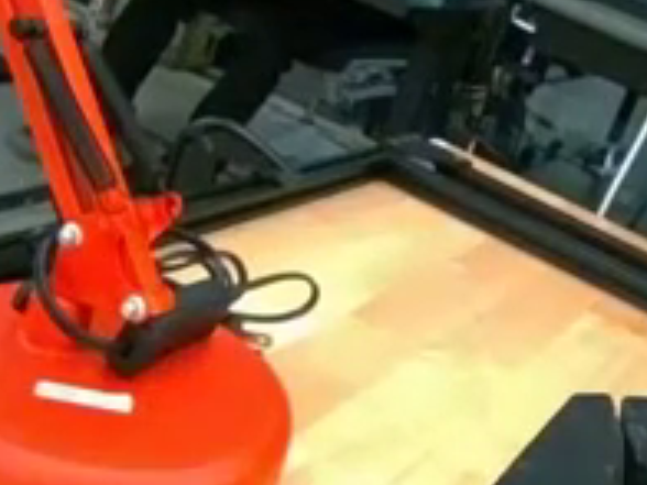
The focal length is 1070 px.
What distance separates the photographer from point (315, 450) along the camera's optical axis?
1.545ft

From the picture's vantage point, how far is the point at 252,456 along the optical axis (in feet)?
1.35

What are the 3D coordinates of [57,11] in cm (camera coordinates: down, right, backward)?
(-8.5, -9.5, -41.5)

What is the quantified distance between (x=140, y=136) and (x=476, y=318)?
295 millimetres

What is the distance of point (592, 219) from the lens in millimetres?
890

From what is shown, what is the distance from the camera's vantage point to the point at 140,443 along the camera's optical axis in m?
0.40

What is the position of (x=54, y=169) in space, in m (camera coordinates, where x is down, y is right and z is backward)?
(-0.027, -0.097, -0.420)

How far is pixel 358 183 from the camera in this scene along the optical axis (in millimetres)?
810

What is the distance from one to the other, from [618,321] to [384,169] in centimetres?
22.7

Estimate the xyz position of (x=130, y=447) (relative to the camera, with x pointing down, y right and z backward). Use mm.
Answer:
(72, -66, -392)

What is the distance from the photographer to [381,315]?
61.5cm

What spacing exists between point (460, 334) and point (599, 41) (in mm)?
608

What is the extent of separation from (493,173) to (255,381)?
19.88 inches

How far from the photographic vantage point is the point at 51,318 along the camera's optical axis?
409 mm

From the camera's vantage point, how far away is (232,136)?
2.350ft

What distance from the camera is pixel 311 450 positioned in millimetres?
470
